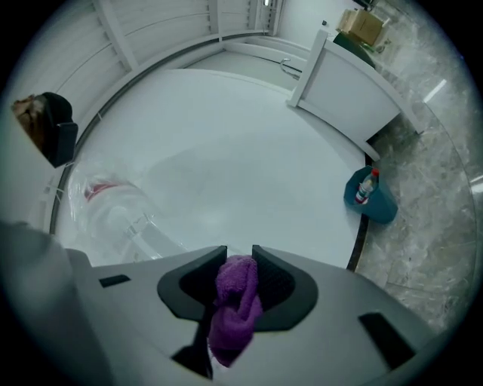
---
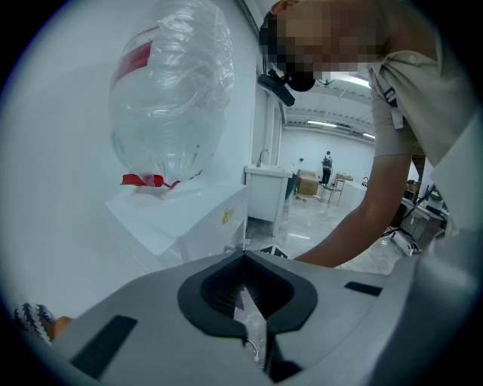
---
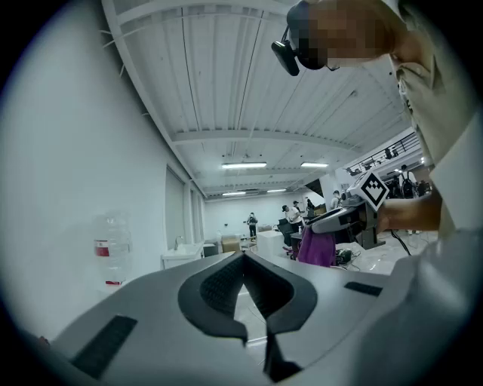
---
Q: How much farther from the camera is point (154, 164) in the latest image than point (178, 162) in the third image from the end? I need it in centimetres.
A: 102.2
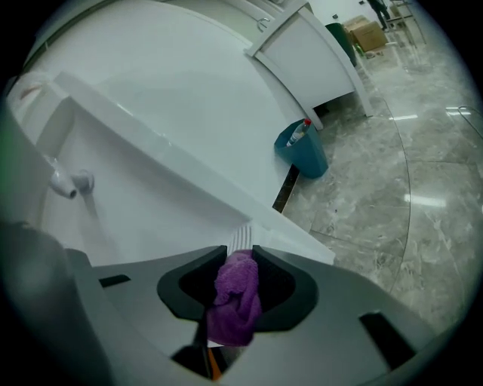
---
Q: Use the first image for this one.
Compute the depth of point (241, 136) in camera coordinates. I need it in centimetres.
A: 58.9
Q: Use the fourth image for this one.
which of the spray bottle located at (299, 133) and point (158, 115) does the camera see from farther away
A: spray bottle located at (299, 133)
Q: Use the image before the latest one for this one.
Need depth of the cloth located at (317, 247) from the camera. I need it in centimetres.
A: 20.7
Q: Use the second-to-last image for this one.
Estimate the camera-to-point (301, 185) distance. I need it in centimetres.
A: 456.4
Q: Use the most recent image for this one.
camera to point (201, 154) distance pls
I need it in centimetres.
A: 44.9
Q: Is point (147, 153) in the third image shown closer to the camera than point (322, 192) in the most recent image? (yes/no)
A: No
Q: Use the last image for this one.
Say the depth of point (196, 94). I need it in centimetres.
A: 41.0
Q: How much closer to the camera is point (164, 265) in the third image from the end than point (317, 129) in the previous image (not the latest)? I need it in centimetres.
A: 206.9
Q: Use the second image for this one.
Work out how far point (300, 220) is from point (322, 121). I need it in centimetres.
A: 455.3
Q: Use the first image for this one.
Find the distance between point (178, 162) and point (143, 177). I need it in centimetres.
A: 23.2
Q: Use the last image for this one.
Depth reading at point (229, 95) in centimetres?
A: 48.2
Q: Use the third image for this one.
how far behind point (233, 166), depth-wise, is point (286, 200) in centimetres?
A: 194.9
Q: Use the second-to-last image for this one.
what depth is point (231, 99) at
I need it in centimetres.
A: 144.7
